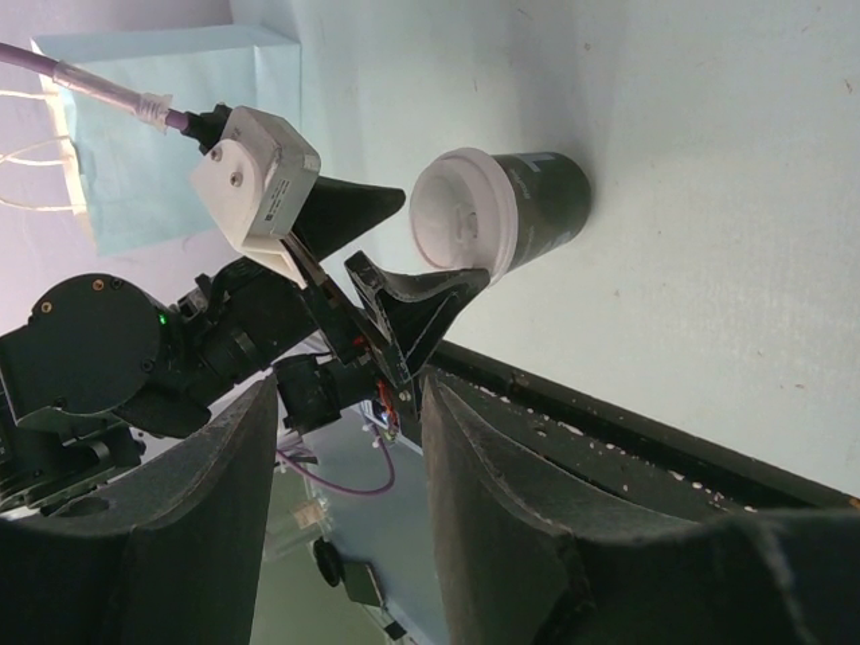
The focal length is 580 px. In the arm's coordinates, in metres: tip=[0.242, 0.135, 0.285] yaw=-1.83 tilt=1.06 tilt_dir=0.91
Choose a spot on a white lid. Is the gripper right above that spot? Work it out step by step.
White lid: pixel (461, 202)
Spot straight below the gripper: (845, 203)
Gap right in the picture: about -0.154 m
Gap up in the picture: about -0.028 m
Picture right, in the arm's axes = (cos(yaw), sin(yaw)) = (cos(-1.83), sin(-1.83)) = (-0.256, -0.967)
Picture up, in the arm's axes = (-sin(yaw), cos(yaw)) = (0.967, -0.256)
Move = gap right * picture right + gap up * picture up = -0.154 * (-0.256, -0.967) + (-0.028) * (0.967, -0.256) = (0.012, 0.156) m
New position = tip + move = (0.242, 0.135) + (0.012, 0.156) = (0.254, 0.291) m
Length of the move = sqrt(0.012^2 + 0.156^2) = 0.156 m
Lined up (within 0.02 m)? 0.156 >= 0.02, so no
